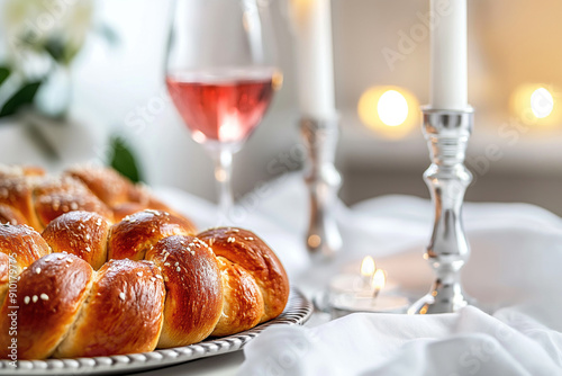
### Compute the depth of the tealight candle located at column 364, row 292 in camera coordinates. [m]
0.655 metres

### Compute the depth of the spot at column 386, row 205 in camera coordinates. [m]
0.913 metres

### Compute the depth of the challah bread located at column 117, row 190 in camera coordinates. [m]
0.791 metres

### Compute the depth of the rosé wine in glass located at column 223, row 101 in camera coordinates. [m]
0.734 metres

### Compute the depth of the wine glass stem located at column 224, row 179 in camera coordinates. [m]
0.764 metres

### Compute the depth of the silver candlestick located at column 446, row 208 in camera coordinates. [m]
0.613 metres

